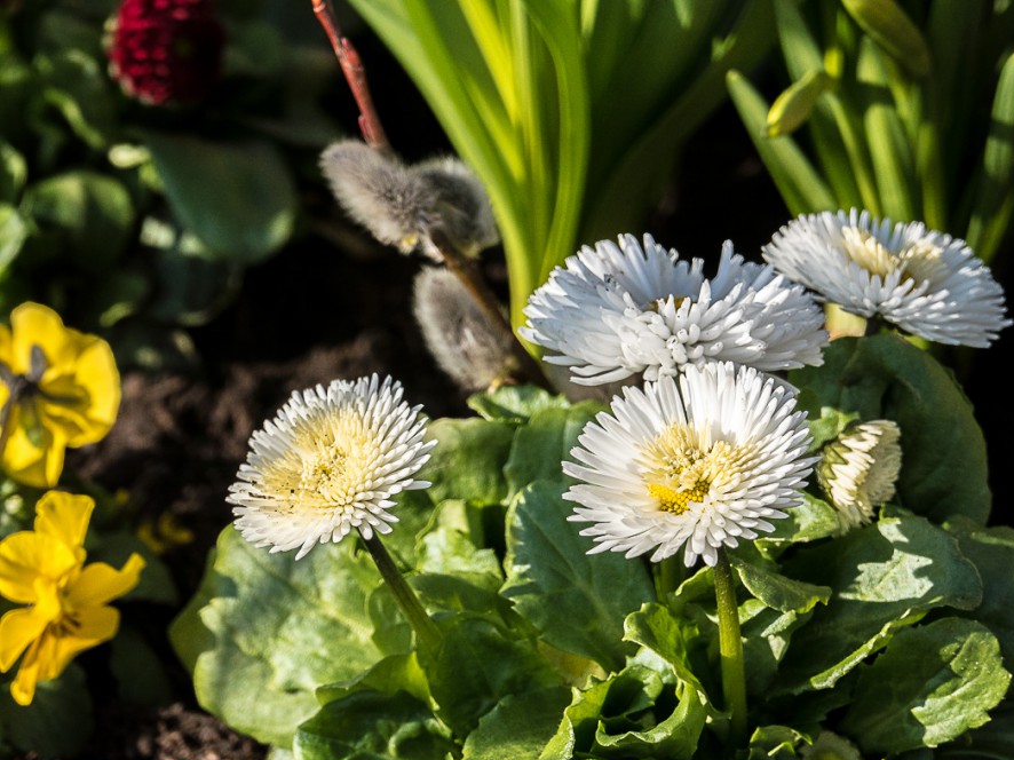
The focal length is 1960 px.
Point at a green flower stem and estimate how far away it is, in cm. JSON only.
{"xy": [730, 650], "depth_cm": 34.9}
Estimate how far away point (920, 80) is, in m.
0.445
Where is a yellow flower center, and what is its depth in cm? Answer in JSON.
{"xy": [322, 464], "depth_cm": 33.6}
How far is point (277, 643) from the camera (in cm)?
40.9
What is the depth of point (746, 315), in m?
0.333
